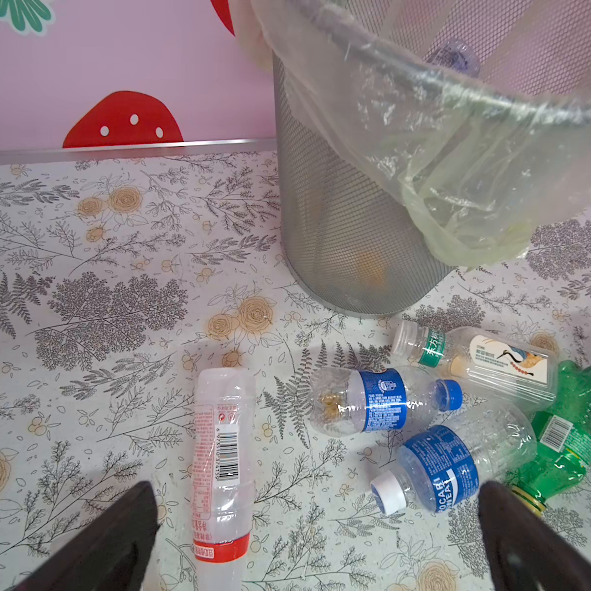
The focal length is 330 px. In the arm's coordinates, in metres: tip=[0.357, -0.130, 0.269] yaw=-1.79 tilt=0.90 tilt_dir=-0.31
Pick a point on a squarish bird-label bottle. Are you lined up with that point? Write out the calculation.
Squarish bird-label bottle: pixel (496, 361)
Spot straight below the gripper: (289, 483)
Offset right in the image ~ 0.205 m
Offset up in the image ~ 0.103 m
Image right, in the arm's axes = (cos(yaw), sin(yaw)) = (cos(-1.79), sin(-1.79)) = (-0.217, -0.976)
Image up, in the arm's axes = (-sin(yaw), cos(yaw)) = (0.976, -0.217)
Move = offset right * image right + offset up * image up = 0.205 * (-0.217, -0.976) + 0.103 * (0.976, -0.217) = (0.056, -0.222) m
New position = tip + move = (0.357, -0.130) + (0.056, -0.222) = (0.413, -0.352) m
Distance to move = sqrt(0.056**2 + (-0.222)**2) = 0.229 m
Lined up (within 0.02 m)? 0.229 >= 0.02, so no
